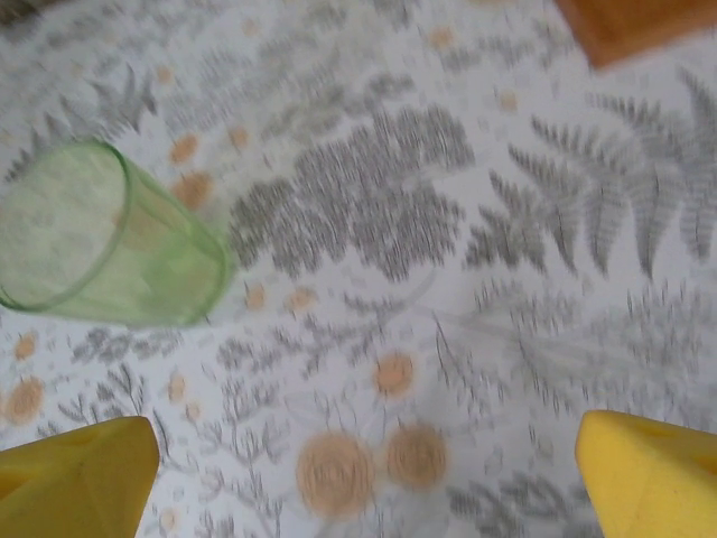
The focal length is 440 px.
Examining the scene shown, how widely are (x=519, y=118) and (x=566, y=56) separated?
45 millimetres

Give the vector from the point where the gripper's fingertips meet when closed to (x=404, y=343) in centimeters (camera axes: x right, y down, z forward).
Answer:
(2.0, 0.2, 12.7)

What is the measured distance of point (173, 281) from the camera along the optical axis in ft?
0.716

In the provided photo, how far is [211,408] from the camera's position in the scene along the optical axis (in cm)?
24.1

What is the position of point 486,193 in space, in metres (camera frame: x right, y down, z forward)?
(0.066, -0.040, 0.231)

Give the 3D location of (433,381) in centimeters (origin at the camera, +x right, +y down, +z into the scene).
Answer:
(3.4, 5.4, 21.0)

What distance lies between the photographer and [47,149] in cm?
36.4

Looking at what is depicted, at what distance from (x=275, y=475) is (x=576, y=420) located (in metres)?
0.145

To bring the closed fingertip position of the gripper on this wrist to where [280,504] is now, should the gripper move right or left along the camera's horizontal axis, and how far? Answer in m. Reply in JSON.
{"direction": "left", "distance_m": 0.041}

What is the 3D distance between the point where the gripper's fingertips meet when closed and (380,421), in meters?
0.124

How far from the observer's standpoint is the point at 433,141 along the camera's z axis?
251 mm

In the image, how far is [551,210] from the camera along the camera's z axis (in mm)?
218

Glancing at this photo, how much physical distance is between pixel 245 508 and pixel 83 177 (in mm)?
189

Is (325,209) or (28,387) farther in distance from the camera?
(28,387)

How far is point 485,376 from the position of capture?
20.3cm

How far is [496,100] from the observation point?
0.810 ft

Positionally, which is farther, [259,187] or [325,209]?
[259,187]

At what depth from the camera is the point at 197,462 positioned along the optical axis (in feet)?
0.766

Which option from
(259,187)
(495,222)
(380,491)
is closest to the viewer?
(380,491)

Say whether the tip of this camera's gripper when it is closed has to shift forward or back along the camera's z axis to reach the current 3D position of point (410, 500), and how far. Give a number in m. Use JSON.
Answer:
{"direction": "forward", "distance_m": 0.103}

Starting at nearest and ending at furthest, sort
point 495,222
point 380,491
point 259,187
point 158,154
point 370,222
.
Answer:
point 380,491
point 495,222
point 370,222
point 259,187
point 158,154

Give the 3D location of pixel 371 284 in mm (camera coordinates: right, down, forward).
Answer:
(5, 8, 235)

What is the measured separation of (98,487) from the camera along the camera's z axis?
0.075m

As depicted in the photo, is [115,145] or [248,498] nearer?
[248,498]

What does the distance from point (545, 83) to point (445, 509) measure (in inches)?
8.81

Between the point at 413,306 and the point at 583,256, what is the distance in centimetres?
8.4

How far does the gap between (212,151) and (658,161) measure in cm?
26.6
